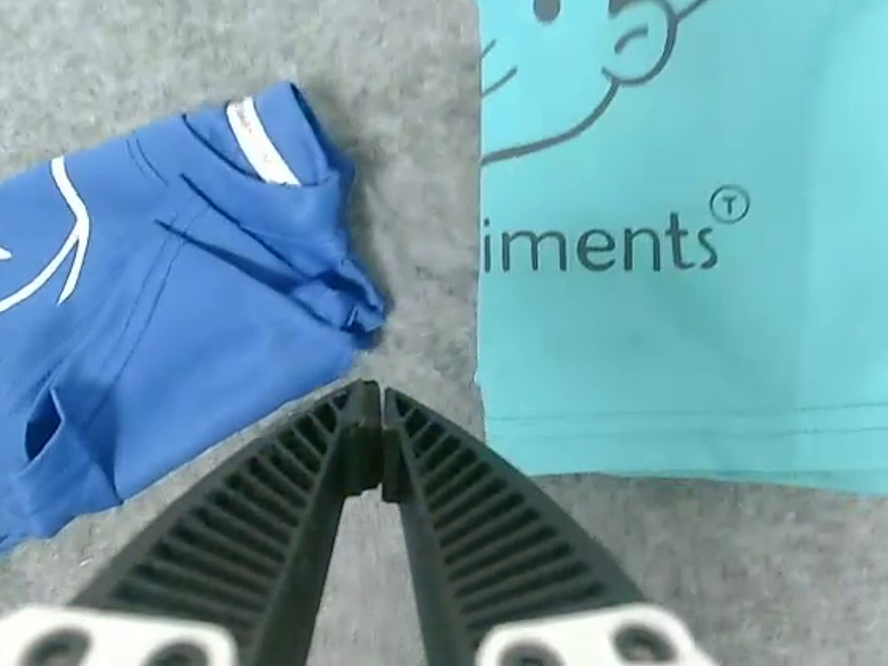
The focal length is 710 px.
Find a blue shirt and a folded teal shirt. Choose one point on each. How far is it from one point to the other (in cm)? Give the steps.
Blue shirt: pixel (145, 332), depth ~ 26.4 cm
Folded teal shirt: pixel (701, 224), depth ~ 21.8 cm
Gap across the image ~ 19.1 cm
Depth gap = 26.4 - 21.8 = 4.6 cm
Distance = sqrt(gap across the image**2 + depth gap**2) = sqrt(19.1**2 + 4.6**2) = 19.6 cm
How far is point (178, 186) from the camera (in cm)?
27.3
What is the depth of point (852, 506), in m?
0.255
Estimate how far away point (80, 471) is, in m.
0.253
